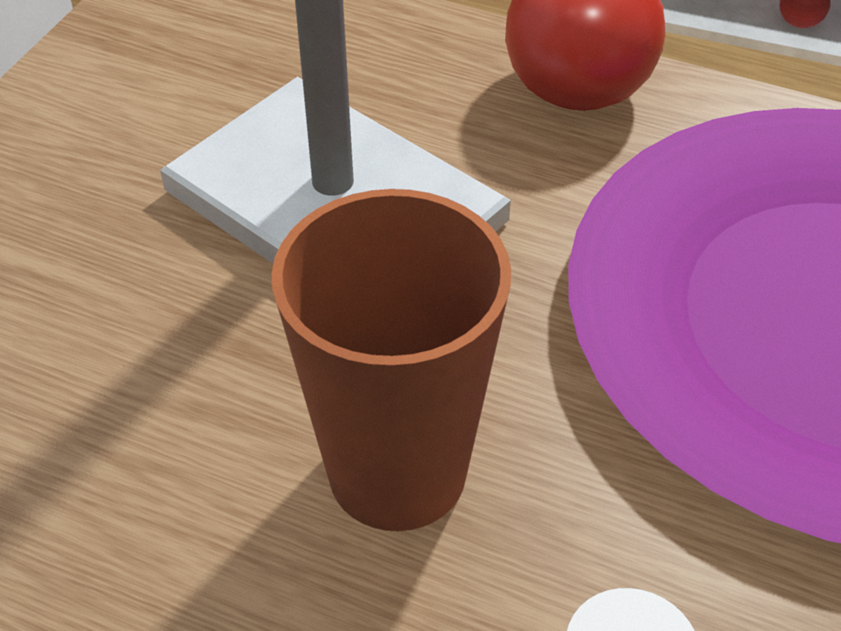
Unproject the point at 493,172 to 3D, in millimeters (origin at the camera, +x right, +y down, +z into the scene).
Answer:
(31, -60, 517)

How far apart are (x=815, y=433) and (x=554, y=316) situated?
102mm

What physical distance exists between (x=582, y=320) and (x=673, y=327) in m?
0.036

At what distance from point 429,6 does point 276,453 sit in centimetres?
26.3

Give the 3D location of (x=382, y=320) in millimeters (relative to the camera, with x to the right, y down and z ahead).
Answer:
(-12, 2, 398)

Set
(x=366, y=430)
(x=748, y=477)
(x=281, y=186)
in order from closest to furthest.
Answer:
(x=366, y=430) < (x=748, y=477) < (x=281, y=186)

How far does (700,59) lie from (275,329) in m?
1.592

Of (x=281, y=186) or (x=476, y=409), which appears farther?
(x=281, y=186)

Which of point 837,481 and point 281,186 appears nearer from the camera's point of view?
point 837,481

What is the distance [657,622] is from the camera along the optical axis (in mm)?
351

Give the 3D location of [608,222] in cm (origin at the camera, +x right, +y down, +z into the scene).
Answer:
(7.3, -3.6, 47.7)

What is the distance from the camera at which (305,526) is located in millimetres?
406

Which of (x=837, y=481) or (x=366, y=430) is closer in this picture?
(x=366, y=430)

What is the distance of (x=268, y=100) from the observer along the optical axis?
52.4 centimetres

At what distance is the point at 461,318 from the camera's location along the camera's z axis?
1.259 ft

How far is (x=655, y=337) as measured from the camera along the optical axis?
444mm

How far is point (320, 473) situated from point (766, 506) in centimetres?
14.6

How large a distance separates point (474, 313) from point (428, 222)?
0.102 ft

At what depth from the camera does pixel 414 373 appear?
32.7 cm

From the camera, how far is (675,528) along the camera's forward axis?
40.5cm

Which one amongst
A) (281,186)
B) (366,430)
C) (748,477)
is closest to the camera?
(366,430)

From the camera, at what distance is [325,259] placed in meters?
0.369

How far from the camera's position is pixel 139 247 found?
0.489 m
